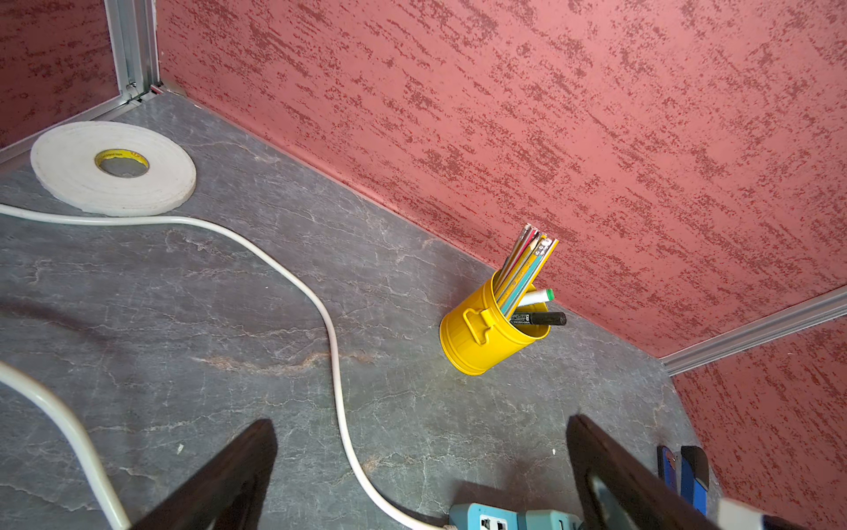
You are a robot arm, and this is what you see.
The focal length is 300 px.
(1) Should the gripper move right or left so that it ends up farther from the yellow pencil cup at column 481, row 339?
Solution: left
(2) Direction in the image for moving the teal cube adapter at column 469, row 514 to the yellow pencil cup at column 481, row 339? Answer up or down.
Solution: up
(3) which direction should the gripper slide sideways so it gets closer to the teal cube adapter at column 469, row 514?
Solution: right
